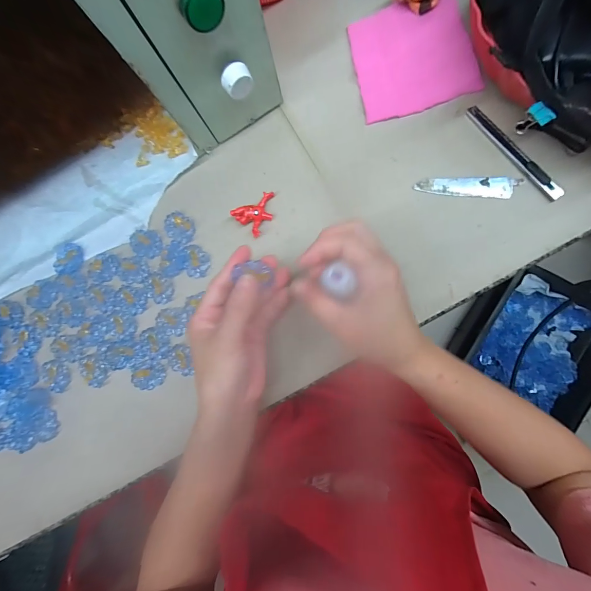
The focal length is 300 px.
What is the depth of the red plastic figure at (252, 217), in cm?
32.7
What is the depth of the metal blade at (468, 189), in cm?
31.3
